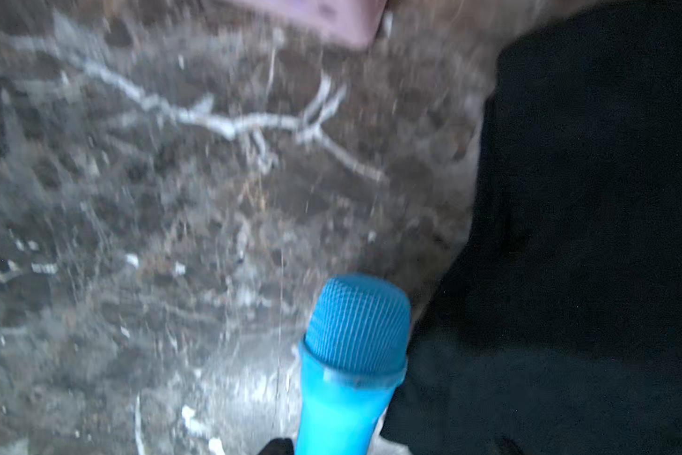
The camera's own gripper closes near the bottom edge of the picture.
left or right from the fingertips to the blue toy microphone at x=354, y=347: Left
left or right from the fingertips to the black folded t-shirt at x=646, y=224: Right
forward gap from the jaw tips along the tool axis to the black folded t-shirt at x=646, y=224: 69mm
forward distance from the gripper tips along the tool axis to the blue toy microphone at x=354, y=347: 34mm
